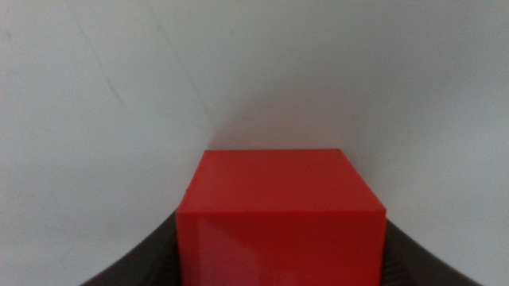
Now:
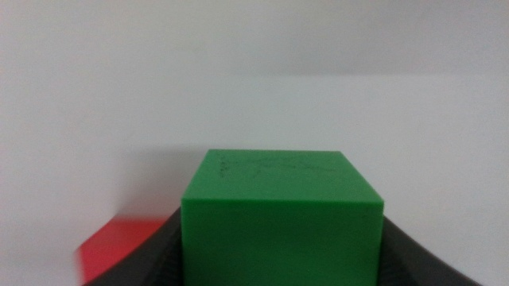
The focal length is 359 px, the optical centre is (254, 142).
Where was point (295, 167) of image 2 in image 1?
moved
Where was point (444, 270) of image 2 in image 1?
on the gripper
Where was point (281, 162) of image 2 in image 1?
moved
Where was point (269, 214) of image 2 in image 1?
moved
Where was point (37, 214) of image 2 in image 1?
[86, 155]
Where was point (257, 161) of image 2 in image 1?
moved
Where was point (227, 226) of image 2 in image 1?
moved
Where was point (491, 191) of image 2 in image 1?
out of view
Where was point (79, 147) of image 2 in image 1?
[148, 27]
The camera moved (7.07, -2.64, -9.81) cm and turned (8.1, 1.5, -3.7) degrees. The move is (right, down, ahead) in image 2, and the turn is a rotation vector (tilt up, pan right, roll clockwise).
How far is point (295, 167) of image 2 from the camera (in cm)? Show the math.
In image 1: it moved, so can't triangulate
Estimated depth ≈ 12.1 cm
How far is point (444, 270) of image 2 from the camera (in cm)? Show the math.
In image 1: it moves with the camera, so can't triangulate
Estimated depth ≈ 8.0 cm
